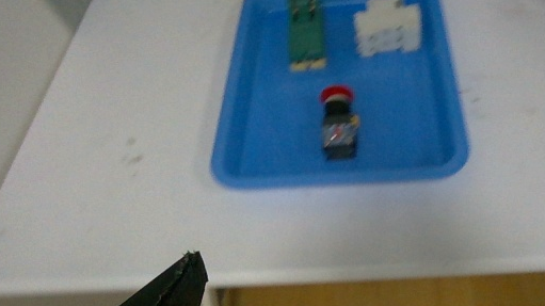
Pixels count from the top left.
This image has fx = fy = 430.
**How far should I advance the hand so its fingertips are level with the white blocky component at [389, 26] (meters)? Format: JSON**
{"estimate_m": 0.444}

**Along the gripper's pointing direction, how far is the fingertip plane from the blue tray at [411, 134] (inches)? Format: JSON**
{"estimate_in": 13.4}

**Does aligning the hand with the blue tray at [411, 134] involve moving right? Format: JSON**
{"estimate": true}

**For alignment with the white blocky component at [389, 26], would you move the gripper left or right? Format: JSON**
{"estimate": "right"}

